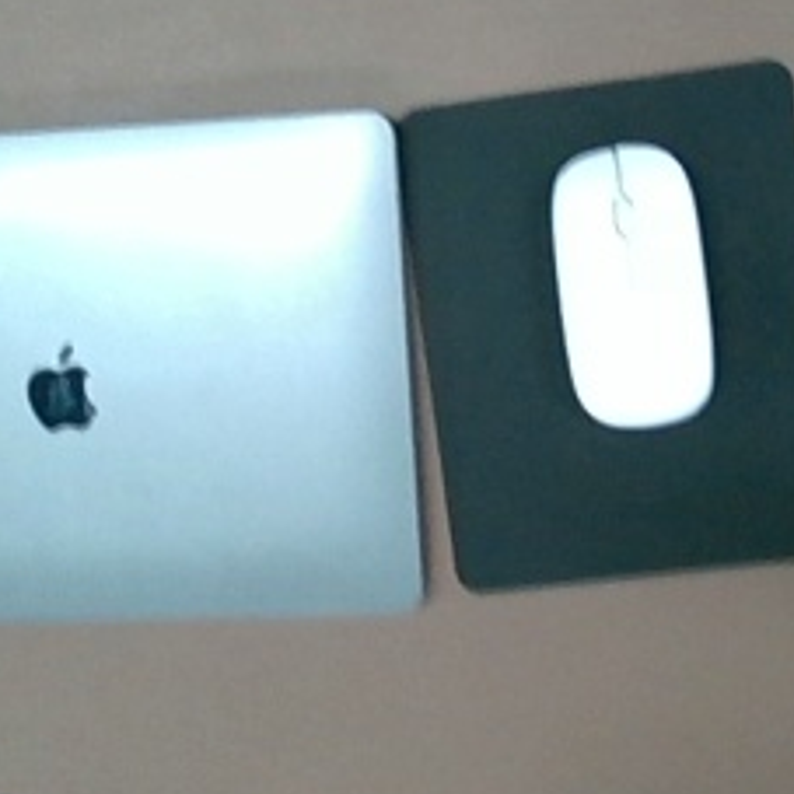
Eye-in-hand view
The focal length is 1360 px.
How wide is the mouse where the fingers would close on it? Don't use digits.
Answer: six centimetres
camera to the mouse distance pls
Don't use digits.
Answer: fifty-five centimetres
Compute the real length of the mouse. Don't use digits.
Answer: twelve centimetres
How far is the mouse @ (638, 285) to the closed silver laptop @ (68, 372)? Don't use digits.
Answer: twenty-four centimetres
